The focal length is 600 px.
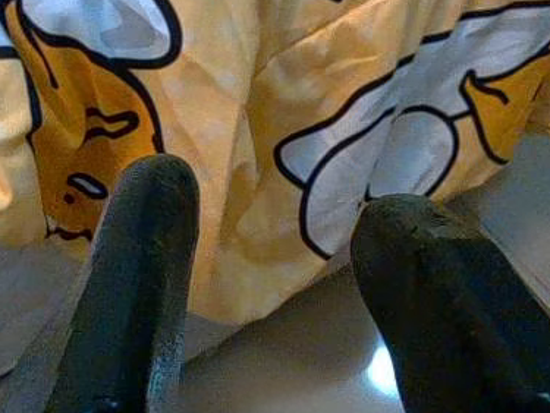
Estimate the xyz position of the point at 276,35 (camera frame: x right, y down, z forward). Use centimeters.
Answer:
(0.1, -10.9, 36.9)

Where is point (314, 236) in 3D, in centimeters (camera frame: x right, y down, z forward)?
(2.9, 2.2, 45.6)

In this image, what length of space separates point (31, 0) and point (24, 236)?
0.11 meters

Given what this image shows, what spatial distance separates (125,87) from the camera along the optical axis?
30.2 centimetres

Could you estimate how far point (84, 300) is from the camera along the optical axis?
0.07 meters

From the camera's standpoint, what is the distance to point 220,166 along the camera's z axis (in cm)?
31.7

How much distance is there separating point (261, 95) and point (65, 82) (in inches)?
5.84

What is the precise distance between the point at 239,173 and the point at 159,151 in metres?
0.05

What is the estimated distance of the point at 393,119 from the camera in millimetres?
453

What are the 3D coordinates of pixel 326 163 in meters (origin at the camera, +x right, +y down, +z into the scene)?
(0.036, -0.032, 0.426)

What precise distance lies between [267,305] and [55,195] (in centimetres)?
19.4

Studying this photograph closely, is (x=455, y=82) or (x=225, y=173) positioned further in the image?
(x=455, y=82)

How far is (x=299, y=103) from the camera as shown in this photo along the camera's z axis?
409 millimetres

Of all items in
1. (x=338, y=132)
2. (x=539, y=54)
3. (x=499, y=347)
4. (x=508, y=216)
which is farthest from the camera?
(x=508, y=216)

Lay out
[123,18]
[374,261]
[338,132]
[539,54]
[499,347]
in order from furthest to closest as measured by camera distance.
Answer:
[539,54] > [338,132] > [123,18] > [374,261] > [499,347]

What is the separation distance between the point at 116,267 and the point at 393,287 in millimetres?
43

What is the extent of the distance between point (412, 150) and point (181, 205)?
42.0 centimetres

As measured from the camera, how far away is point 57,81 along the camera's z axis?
0.927ft

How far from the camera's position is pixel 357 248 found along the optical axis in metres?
0.11

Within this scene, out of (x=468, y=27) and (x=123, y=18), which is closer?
(x=123, y=18)

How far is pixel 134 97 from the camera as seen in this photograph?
30.7cm

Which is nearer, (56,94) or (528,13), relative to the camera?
(56,94)

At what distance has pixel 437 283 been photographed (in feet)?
0.25
